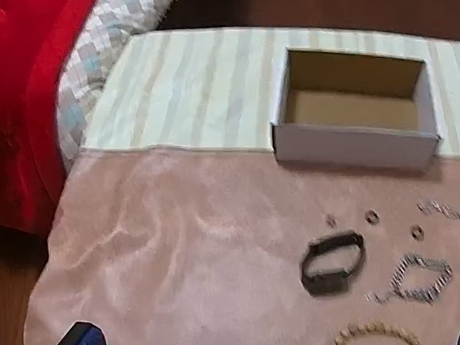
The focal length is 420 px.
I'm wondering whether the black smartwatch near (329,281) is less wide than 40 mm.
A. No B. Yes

A

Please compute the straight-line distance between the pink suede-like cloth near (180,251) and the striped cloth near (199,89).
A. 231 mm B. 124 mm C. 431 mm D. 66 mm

A

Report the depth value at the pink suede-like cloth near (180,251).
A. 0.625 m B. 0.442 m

B

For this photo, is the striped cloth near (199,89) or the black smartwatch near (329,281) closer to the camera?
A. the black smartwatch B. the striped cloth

A

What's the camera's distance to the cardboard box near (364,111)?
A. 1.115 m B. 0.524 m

B

